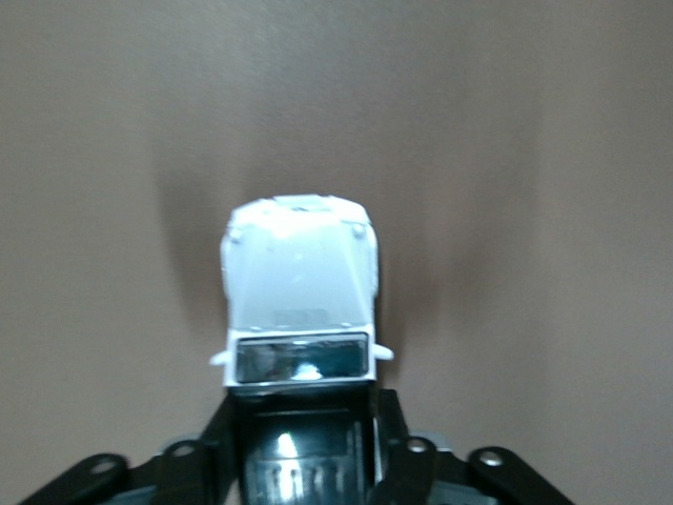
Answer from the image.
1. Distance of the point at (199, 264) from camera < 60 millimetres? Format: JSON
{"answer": false}
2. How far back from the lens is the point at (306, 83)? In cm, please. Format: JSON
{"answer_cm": 14.1}
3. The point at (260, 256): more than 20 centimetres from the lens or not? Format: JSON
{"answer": false}
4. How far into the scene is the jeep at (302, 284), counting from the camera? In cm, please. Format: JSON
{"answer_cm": 13.3}
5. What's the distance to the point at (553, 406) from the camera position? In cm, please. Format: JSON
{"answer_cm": 16.8}
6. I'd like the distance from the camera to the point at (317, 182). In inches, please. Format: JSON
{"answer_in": 5.8}
